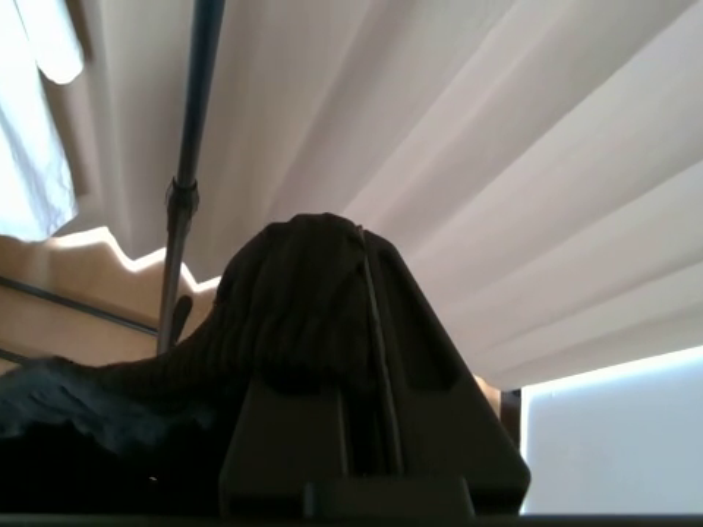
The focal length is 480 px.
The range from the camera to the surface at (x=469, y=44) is 575 millimetres.
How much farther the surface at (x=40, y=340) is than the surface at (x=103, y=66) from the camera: 439 millimetres.
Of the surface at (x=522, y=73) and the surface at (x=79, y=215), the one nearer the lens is the surface at (x=522, y=73).
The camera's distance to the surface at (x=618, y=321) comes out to 1065 millimetres.
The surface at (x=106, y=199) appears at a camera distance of 1024 millimetres.
